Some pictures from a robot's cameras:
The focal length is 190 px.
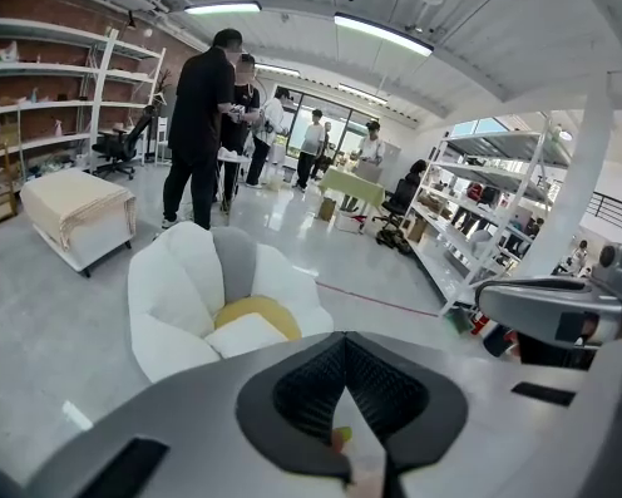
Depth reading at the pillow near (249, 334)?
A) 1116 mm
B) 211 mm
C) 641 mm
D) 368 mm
C
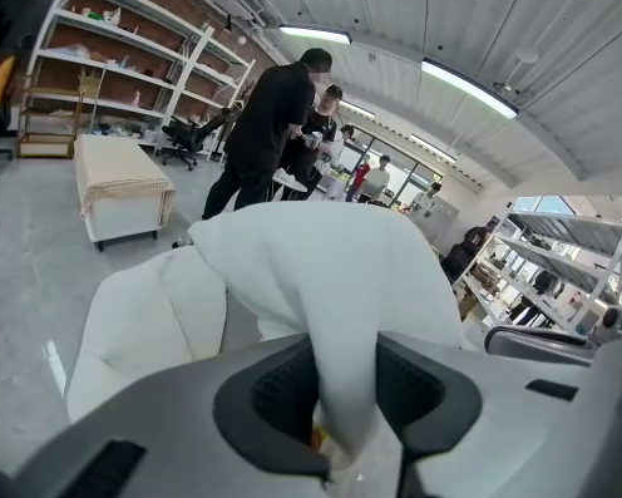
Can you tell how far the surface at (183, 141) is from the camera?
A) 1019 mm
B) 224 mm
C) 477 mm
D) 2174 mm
D
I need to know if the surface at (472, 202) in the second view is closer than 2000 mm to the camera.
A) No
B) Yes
A
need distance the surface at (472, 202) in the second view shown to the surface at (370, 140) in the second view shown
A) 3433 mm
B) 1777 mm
A
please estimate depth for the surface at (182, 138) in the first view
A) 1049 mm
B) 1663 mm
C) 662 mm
A
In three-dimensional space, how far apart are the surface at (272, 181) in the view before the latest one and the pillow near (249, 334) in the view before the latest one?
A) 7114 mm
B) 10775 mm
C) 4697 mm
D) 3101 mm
D
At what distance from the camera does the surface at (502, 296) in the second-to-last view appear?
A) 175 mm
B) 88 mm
B
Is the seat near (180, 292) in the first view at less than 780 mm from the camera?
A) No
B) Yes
B
